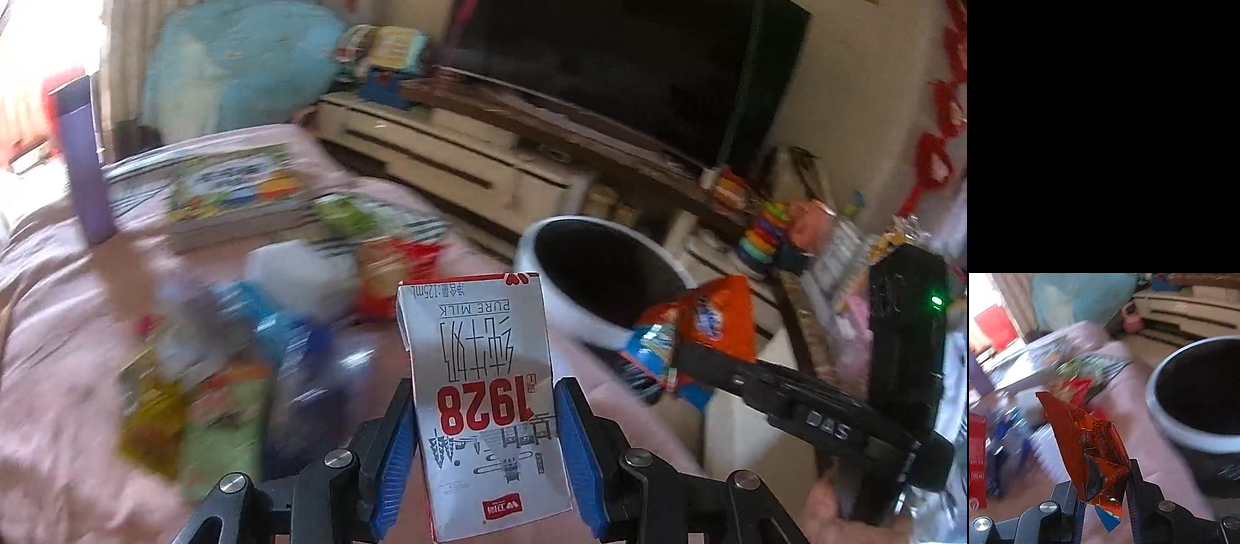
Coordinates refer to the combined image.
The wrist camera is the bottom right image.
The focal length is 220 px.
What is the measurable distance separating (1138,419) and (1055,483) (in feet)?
0.392

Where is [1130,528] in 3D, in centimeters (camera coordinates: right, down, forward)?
(2.2, 9.9, 16.1)

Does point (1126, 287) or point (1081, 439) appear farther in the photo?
point (1126, 287)

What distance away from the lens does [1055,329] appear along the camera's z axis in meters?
1.906

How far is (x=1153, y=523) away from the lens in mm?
72

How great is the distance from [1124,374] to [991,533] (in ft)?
0.996

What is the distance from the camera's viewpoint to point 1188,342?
126.3 cm

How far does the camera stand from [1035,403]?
0.328 metres

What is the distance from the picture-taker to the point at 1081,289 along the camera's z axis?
5.036 ft

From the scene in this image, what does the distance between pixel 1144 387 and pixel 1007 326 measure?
10.801 feet

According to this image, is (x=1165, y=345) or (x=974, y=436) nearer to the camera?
(x=974, y=436)

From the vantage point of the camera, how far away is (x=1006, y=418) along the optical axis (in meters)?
0.340

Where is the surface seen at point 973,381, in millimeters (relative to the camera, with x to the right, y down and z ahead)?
(-357, -73, 523)

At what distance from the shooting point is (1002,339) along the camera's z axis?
304.3 centimetres

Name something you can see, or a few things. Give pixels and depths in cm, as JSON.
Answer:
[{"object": "round bin", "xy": [1228, 409], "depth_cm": 32.1}, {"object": "orange snack wrapper", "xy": [1092, 449], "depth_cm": 10.1}]

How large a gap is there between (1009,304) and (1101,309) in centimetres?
112.2

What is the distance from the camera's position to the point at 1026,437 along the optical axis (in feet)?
0.993

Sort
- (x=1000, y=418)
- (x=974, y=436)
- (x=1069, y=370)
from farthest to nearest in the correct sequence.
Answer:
(x=1069, y=370)
(x=1000, y=418)
(x=974, y=436)
